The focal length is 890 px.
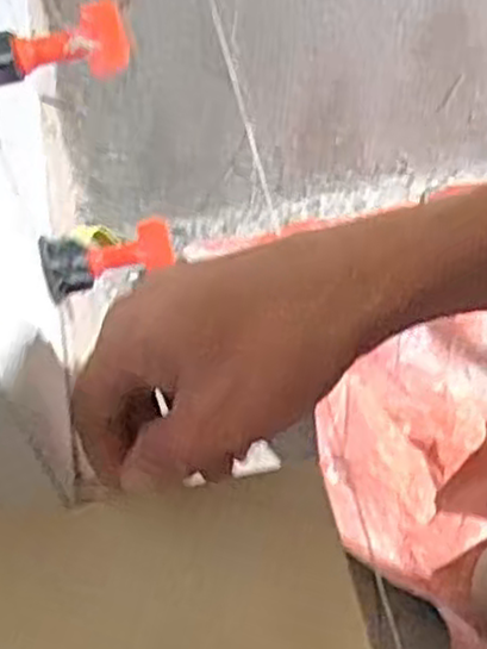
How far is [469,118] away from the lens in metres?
0.920

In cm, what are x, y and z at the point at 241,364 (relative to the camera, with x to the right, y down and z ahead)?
(-0.1, 1.3, 28.4)

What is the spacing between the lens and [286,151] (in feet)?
3.035

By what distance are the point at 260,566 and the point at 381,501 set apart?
0.434 m

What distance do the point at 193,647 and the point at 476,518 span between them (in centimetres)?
47.5

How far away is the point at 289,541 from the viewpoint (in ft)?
1.134

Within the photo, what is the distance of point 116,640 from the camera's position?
322 mm

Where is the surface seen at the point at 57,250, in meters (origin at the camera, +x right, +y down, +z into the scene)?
(-0.085, -0.033, 0.412)

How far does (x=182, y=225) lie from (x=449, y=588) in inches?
18.16

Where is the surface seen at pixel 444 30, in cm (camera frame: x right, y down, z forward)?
(18.8, -27.2, 84.8)

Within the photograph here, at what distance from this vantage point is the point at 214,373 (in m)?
0.288

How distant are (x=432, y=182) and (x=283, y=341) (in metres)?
0.735

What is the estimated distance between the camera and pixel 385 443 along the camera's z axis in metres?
0.780

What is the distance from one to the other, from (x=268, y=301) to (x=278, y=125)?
2.136 feet

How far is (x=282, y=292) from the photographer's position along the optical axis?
0.277 meters

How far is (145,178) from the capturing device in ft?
2.932

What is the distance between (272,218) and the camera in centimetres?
95.2
